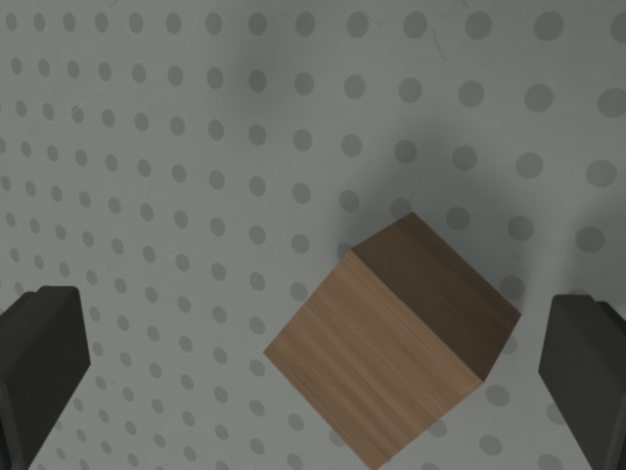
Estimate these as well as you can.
The cube at x=393, y=339 is how far from the spot at pixel x=337, y=166? Answer in a sentence.
Answer: The 3D distance between the spot at pixel x=337, y=166 and the cube at x=393, y=339 comes to 4.9 centimeters.
So how far away from us is the spot at pixel x=2, y=105 in this picture? Answer in a sentence.
Answer: From where the picture was taken, the spot at pixel x=2, y=105 is about 19.5 centimeters away.
At what distance from the camera does the cube at x=393, y=339 appear? Answer in a sentence.
Answer: The range from the camera to the cube at x=393, y=339 is 10.6 centimeters.
What's the depth to the spot at pixel x=545, y=418? Answer in a sentence.
Answer: The distance between the camera and the spot at pixel x=545, y=418 comes out to 13.0 centimeters.
How far is the spot at pixel x=446, y=179 from where the picture was taken? Answer in a sentence.
Answer: The z-distance from the camera to the spot at pixel x=446, y=179 is 12.8 centimeters.
If you measured from the camera, would the spot at pixel x=77, y=426 or the spot at pixel x=485, y=153 be closer? Answer in a sentence.
Answer: Checking the spot at pixel x=77, y=426 against the spot at pixel x=485, y=153, the one with less depth is the spot at pixel x=485, y=153.
Work out how far the spot at pixel x=2, y=105 is from the spot at pixel x=77, y=426. Answer in a sentence.
Answer: The spot at pixel x=2, y=105 and the spot at pixel x=77, y=426 are 11.7 centimeters apart.
From the spot at pixel x=380, y=193, how far is the spot at pixel x=485, y=153? Answer in a sentence.
Answer: The distance from the spot at pixel x=380, y=193 to the spot at pixel x=485, y=153 is 2.5 centimeters.
